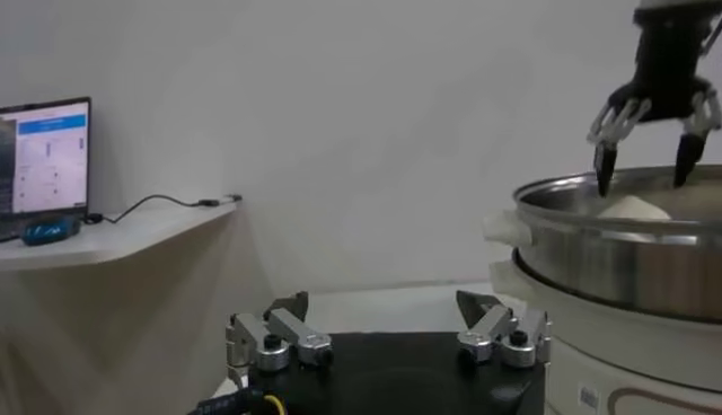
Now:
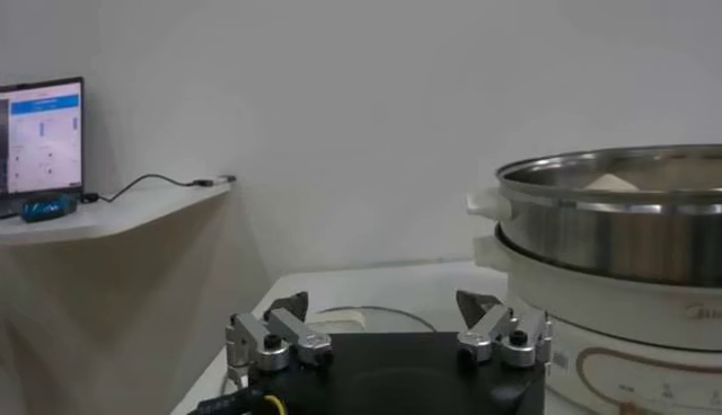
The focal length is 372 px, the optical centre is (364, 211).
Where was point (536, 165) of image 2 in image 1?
[556, 185]
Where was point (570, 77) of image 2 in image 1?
[581, 94]
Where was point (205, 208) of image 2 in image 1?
[211, 228]
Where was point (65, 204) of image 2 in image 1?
[68, 227]
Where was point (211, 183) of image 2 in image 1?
[217, 203]
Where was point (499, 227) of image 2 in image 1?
[517, 253]
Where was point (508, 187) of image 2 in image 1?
[526, 211]
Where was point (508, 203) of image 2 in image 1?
[527, 228]
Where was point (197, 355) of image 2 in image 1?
[201, 379]
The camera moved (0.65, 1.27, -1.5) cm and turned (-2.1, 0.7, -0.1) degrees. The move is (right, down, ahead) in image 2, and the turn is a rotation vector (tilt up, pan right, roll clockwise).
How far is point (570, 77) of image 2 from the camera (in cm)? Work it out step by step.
Same point in image 1: (581, 94)
Lens distortion: small
With the camera's turn undone = (581, 94) rotated by (2.1, -0.7, 0.1) degrees = (578, 80)
Shift in x = 578 - 570 = 8 px, too small to triangulate
Estimated depth ≈ 66.0 cm
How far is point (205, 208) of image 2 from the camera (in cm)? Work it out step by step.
Same point in image 1: (211, 228)
Lens distortion: small
With the camera's turn undone = (211, 228) rotated by (2.1, -0.7, 0.1) degrees = (206, 214)
Shift in y = 214 - 208 = 6 px, too small to triangulate
Estimated depth ≈ 78.9 cm
